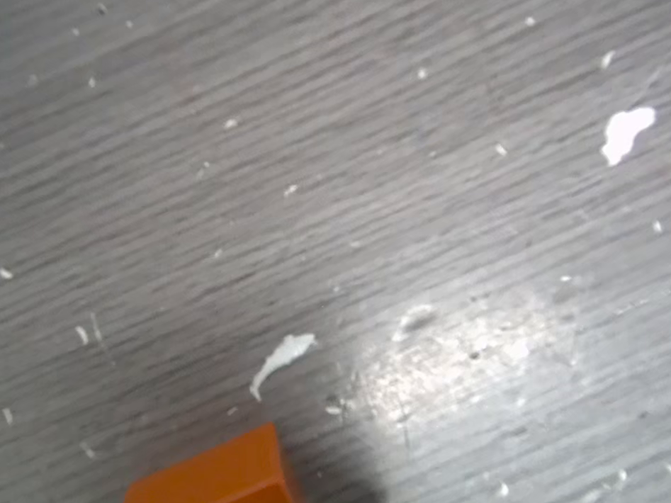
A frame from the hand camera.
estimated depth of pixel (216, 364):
9 cm
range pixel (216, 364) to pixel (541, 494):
7 cm
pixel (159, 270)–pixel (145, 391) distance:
2 cm
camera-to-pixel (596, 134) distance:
10 cm
